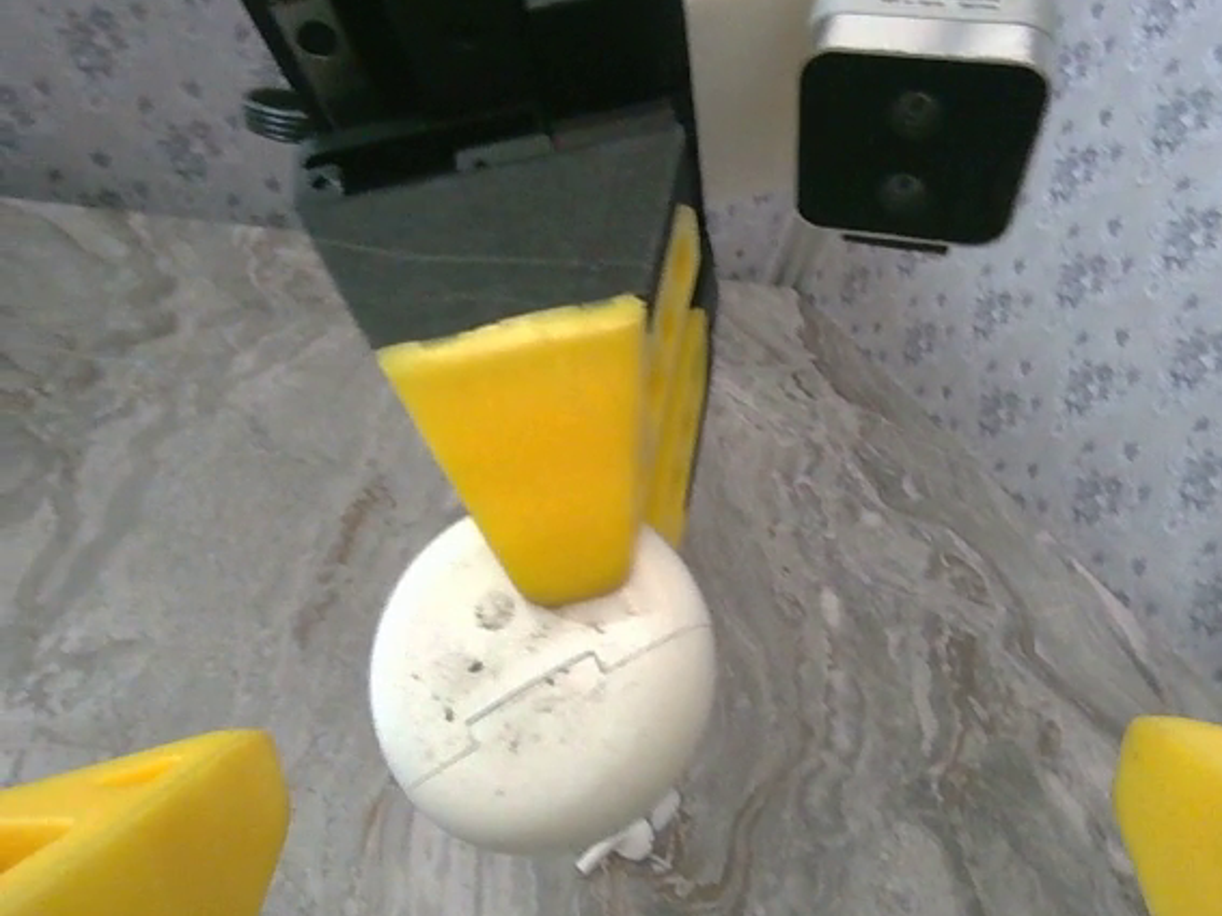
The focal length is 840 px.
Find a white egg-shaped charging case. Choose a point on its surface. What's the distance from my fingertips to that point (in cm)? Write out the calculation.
Where the fingertips would meet: at (702, 765), depth ≈ 9.3 cm
White egg-shaped charging case: at (539, 727), depth ≈ 10.8 cm
Forward = object depth - fingertip depth = 10.8 - 9.3 = 1.5 cm
Right of the fingertips ≈ -2.1 cm
Down from the fingertips ≈ 0.1 cm
Distance = sqrt(forward^2 + right^2 + down^2) = sqrt(1.5^2 + (-2.1)^2 + 0.1^2) = 2.6 cm
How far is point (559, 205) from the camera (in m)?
0.12
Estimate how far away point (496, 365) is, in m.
0.10
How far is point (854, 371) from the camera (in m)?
0.79
